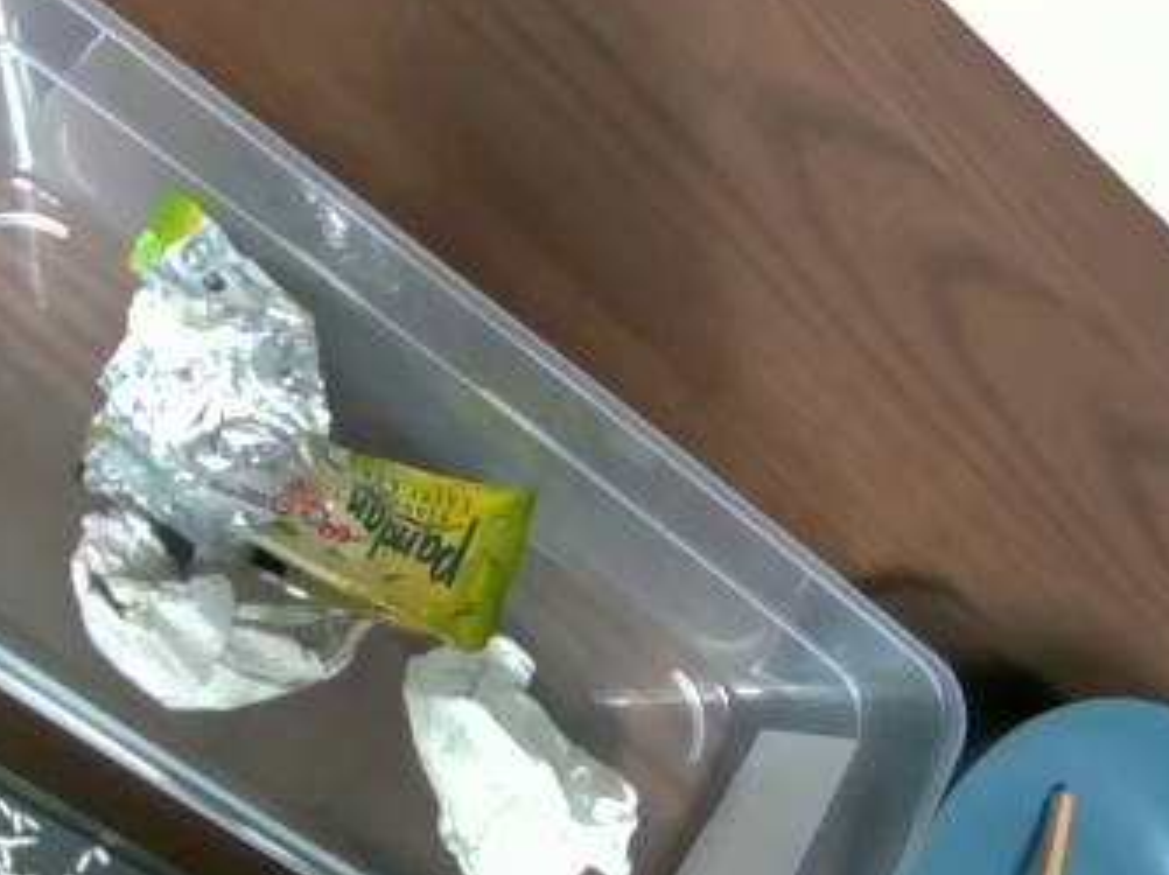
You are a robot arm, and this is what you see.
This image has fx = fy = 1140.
camera to the yellow-green wrapper at [400, 533] distance pls
Report lengths in centimeters. Number only. Answer: 32.2
the yellow-green wrapper at [400, 533] how wide
Report lengths in centimeters. Number only. Answer: 6.8
